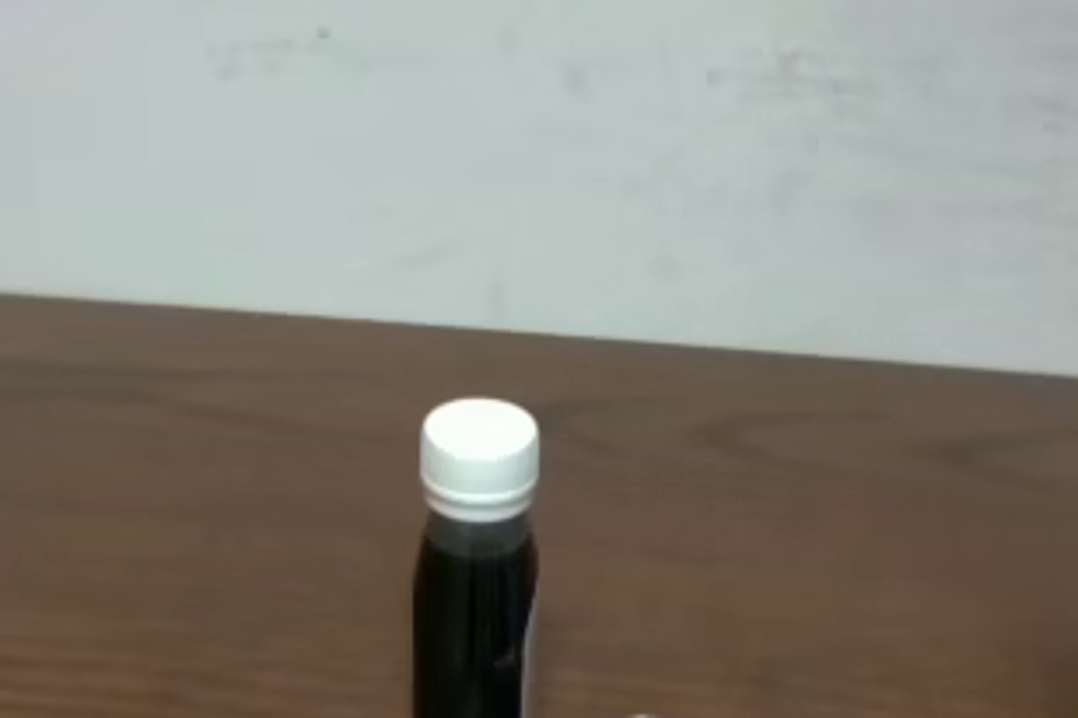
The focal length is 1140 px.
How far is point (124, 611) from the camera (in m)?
0.388
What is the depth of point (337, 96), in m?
0.538
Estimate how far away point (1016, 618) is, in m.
0.422
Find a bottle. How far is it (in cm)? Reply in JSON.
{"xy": [481, 436], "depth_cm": 28.0}
